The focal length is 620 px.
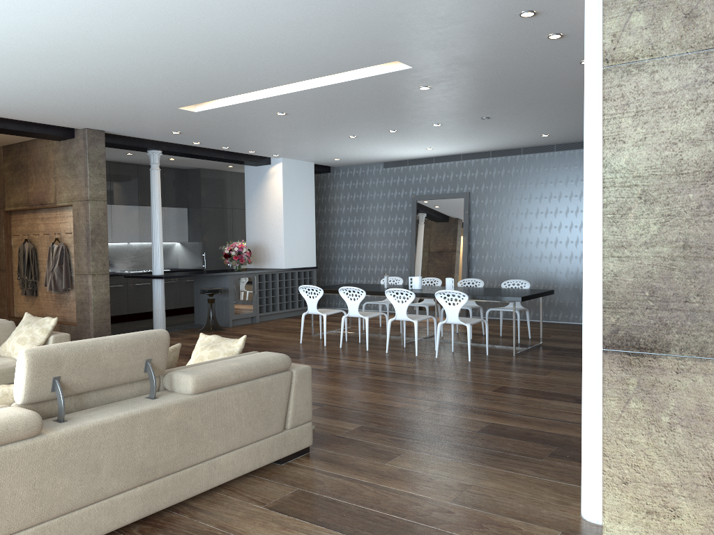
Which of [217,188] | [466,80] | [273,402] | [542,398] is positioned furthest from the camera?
[217,188]

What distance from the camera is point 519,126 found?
28.4 feet

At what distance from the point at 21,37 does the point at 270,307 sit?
7.18 m

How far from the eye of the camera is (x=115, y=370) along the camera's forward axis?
314 centimetres

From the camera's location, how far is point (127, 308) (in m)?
11.4

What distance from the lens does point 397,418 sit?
16.1ft

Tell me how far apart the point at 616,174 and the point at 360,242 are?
10.6m

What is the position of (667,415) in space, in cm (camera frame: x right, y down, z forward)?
(106, 51, 211)

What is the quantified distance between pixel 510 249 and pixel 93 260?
6739mm

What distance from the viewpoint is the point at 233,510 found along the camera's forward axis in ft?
10.7

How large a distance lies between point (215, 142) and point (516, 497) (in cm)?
767

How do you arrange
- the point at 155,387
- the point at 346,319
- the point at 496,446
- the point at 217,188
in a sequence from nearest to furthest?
the point at 155,387
the point at 496,446
the point at 346,319
the point at 217,188

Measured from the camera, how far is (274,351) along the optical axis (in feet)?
26.4

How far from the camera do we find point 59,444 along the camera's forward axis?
2.71 meters

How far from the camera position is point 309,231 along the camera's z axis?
12.1 m

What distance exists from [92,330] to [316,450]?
17.7 ft

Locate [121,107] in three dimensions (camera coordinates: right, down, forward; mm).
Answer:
(-2705, -1839, 7107)

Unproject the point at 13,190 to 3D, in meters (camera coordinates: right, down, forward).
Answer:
(-5.28, -1.19, 9.51)

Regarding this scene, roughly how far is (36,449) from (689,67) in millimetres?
2906

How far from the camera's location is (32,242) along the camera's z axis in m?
9.45

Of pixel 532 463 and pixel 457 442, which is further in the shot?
pixel 457 442

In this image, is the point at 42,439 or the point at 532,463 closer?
the point at 42,439

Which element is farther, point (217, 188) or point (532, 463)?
point (217, 188)
